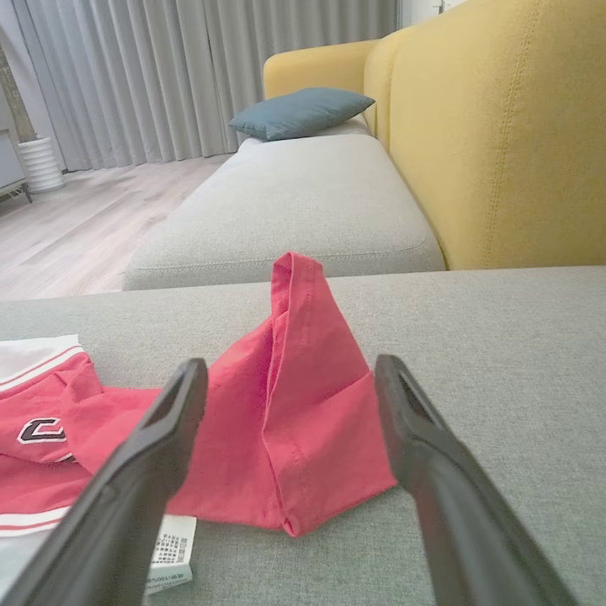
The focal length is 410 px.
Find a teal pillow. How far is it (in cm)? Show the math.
Position in the image: (289, 116)
Opposite edges: (240, 132), (363, 95)
Apparent size = sqrt((363 - 240)**2 + (132 - 95)**2) = 128 px
True size ~ 53.1 cm
Depth = focal length * true size / apparent size = 410 * 53.1 / 128 = 170.1 cm
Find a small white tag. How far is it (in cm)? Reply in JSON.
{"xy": [170, 565], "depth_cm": 20.8}
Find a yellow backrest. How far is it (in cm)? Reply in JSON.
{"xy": [571, 103], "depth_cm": 46.3}
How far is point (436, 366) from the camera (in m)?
0.321
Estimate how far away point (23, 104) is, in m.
3.041
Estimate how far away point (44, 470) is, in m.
0.275
